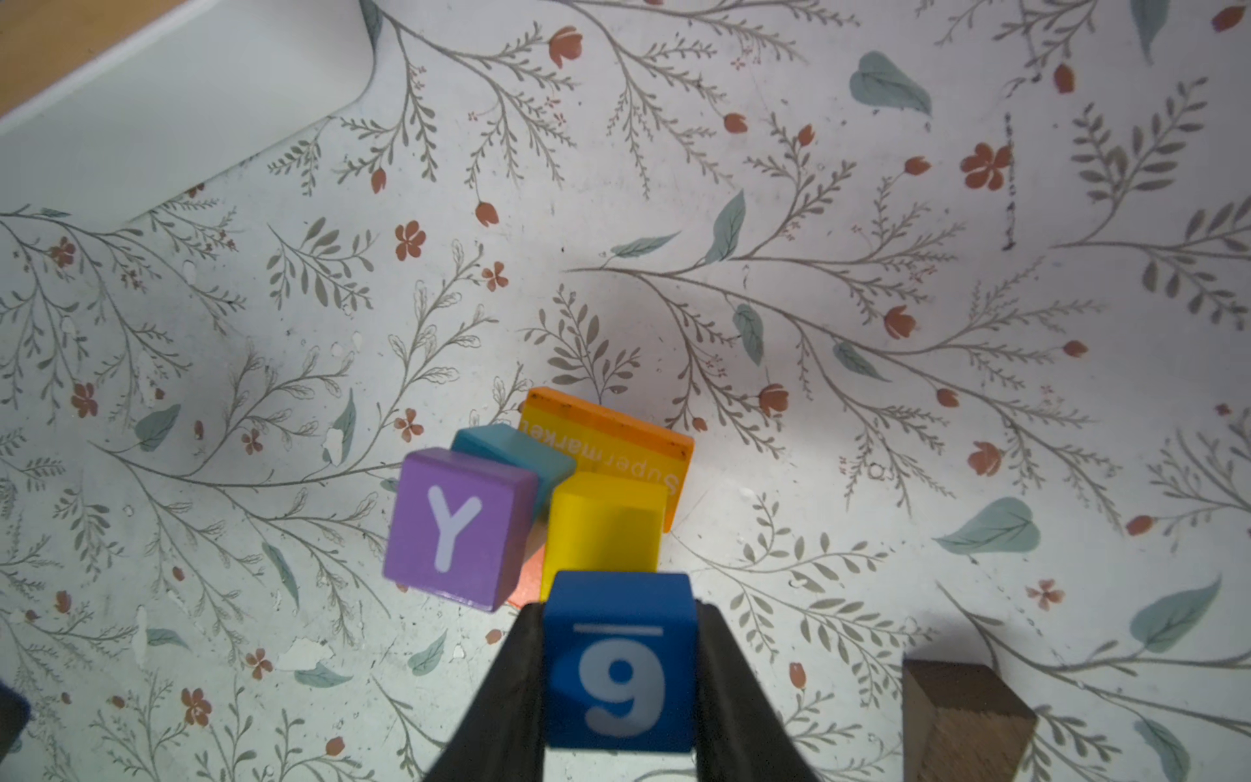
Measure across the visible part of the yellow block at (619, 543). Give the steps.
Actual span ~ 2.9 cm
Opposite edges: (548, 534), (658, 548)
Span in the image = sqrt((658 - 548)**2 + (548 - 534)**2) = 111 px
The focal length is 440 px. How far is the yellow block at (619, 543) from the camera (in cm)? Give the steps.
Distance = focal length * actual span / span in the image = 440 * 2.9 / 111 = 11.5 cm
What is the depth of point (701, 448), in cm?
17.9
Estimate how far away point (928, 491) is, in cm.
16.5
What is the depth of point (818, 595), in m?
0.172
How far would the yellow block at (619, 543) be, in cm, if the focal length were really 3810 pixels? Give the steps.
Distance = focal length * actual span / span in the image = 3810 * 2.9 / 111 = 99.5 cm
